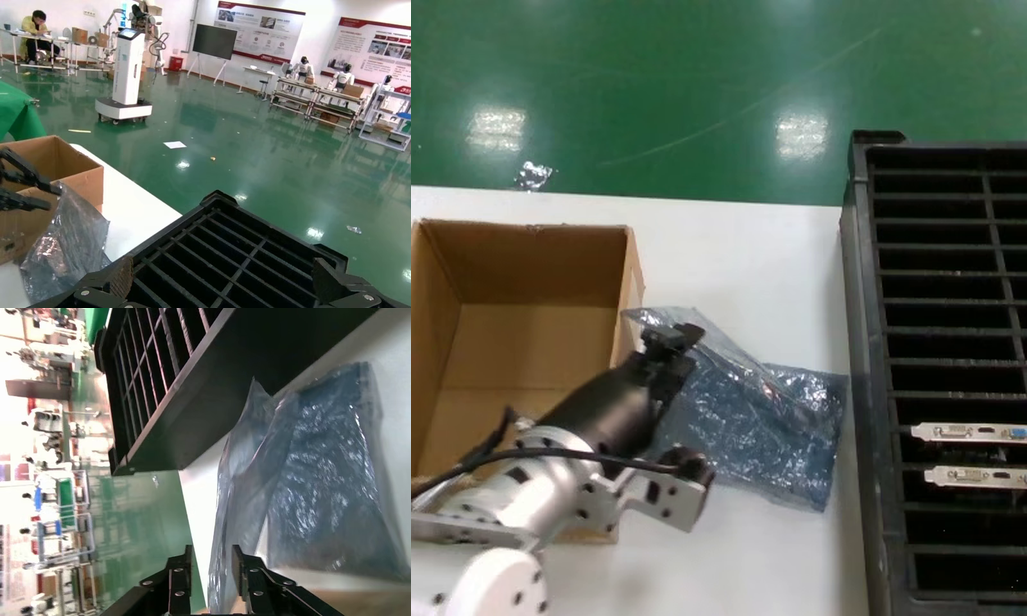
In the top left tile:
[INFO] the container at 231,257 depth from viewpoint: 53.5 cm
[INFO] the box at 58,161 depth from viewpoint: 77.3 cm
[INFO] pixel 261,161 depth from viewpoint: 328.6 cm
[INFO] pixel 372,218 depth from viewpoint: 253.3 cm
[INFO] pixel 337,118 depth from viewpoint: 595.9 cm
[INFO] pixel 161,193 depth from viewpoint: 218.4 cm
